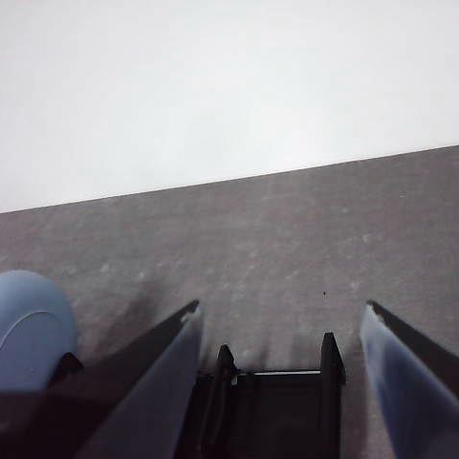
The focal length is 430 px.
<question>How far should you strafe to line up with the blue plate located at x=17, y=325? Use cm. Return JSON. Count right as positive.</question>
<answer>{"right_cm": -24.5}</answer>
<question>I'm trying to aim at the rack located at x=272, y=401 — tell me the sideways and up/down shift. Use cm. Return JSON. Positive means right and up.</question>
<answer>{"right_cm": -1.2, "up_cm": -26.2}</answer>
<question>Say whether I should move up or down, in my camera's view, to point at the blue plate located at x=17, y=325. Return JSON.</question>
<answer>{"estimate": "down"}</answer>
